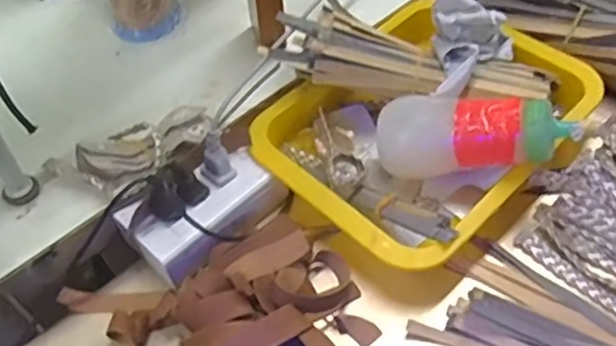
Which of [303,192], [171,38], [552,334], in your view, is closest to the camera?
[552,334]

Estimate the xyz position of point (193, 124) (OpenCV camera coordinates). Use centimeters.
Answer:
(-9.2, -4.0, 52.1)

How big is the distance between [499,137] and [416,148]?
7.1cm

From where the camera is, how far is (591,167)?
1.557ft

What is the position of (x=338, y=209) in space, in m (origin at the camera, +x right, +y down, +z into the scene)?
(0.022, 0.027, 0.474)

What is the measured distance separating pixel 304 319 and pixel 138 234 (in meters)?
0.142

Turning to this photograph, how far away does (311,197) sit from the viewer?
48.3 centimetres

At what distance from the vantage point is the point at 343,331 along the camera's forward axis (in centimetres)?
45.4

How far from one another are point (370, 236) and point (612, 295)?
17.4 centimetres

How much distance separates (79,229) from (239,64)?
0.682 ft

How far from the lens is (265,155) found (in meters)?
0.504

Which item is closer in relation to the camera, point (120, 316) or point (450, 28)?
point (120, 316)

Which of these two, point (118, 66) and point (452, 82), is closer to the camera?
point (452, 82)

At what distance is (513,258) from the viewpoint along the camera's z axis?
473 millimetres

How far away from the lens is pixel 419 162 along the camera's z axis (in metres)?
0.507

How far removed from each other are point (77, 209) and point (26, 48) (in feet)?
0.669

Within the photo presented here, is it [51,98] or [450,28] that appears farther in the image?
[51,98]

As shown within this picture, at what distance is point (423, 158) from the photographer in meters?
0.506

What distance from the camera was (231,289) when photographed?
44.9 centimetres

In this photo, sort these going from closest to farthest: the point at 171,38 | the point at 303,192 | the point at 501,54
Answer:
1. the point at 303,192
2. the point at 501,54
3. the point at 171,38

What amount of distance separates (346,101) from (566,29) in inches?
7.90

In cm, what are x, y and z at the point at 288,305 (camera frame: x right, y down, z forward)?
(-1.3, 9.0, 43.4)

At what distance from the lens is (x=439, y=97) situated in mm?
494
